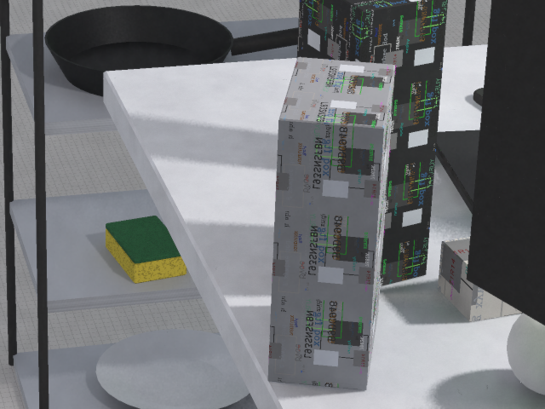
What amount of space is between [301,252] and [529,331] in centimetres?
14.5

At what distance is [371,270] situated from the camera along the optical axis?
116.7 cm

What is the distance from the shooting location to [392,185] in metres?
1.29

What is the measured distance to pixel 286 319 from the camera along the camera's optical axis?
3.898ft

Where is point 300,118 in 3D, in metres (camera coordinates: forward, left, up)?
(1.134, -0.016, 0.049)

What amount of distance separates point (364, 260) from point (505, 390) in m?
0.13

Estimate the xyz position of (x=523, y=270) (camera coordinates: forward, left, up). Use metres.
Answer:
(1.045, -0.132, -0.035)

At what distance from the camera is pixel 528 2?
0.99 metres

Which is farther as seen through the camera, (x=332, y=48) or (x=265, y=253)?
(x=265, y=253)

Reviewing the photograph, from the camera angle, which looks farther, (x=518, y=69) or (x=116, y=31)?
(x=116, y=31)

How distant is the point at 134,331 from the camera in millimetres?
2962

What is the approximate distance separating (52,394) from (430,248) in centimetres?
146.2

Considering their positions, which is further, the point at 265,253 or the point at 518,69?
the point at 265,253

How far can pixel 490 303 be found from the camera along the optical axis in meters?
1.28

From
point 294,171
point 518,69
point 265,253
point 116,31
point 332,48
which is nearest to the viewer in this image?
point 518,69

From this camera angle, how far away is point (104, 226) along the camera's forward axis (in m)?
2.69

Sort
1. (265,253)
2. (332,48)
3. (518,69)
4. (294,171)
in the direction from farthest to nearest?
(265,253)
(332,48)
(294,171)
(518,69)

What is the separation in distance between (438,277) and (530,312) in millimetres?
271

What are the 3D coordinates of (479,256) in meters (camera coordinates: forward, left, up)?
(1.071, -0.111, -0.028)

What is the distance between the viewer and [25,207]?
2731 millimetres

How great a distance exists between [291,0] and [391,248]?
9.800 ft

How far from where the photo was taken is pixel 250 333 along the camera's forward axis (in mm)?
1261

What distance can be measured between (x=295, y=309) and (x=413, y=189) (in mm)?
159
